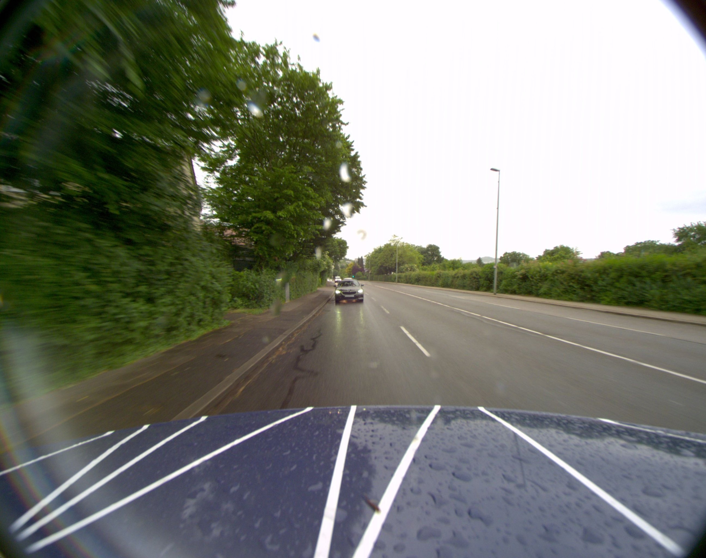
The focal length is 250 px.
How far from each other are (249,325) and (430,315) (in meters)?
7.18

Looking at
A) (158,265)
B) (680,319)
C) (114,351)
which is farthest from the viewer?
(680,319)

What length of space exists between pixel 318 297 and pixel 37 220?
16.9 m

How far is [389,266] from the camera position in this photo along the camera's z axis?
7182 cm

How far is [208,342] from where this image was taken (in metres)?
6.05

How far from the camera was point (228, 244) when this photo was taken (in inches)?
536

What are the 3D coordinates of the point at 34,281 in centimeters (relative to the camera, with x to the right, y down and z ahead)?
(-363, 0, 281)

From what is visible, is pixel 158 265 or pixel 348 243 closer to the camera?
pixel 158 265

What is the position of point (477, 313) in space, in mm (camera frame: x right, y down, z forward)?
(5519, 1419, 11138)

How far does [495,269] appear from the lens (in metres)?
23.7

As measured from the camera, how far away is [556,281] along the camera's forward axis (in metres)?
16.4

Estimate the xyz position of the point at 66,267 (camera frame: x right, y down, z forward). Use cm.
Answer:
(-374, -18, 322)

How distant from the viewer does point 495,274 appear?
23.7 meters

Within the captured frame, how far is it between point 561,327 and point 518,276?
47.4 feet

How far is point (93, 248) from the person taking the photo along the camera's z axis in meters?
3.68

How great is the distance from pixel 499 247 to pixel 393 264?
158ft

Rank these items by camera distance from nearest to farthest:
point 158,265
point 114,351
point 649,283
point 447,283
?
1. point 114,351
2. point 158,265
3. point 649,283
4. point 447,283

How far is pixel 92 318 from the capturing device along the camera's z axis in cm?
348

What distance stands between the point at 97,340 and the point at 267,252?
31.8ft

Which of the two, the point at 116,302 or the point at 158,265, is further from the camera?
the point at 158,265

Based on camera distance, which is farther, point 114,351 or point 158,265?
point 158,265

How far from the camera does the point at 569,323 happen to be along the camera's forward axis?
8912 millimetres

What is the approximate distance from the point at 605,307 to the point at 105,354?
63.1ft
